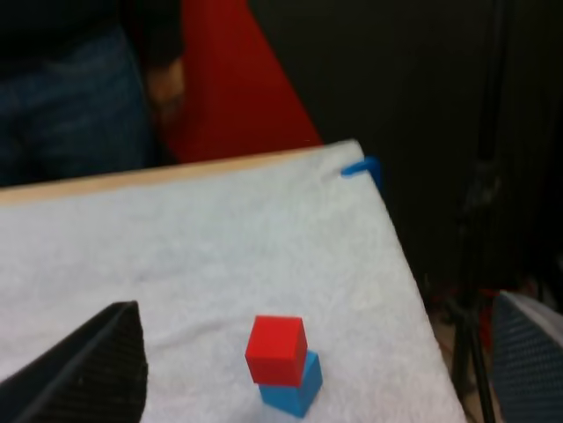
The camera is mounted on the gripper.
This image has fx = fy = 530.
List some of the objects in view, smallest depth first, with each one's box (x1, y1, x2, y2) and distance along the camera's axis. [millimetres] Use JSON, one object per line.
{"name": "red cube", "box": [245, 315, 307, 387], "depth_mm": 416}
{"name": "blue cube", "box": [259, 350, 323, 418], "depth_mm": 438}
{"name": "blue clamp", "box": [340, 156, 383, 191], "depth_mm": 730}

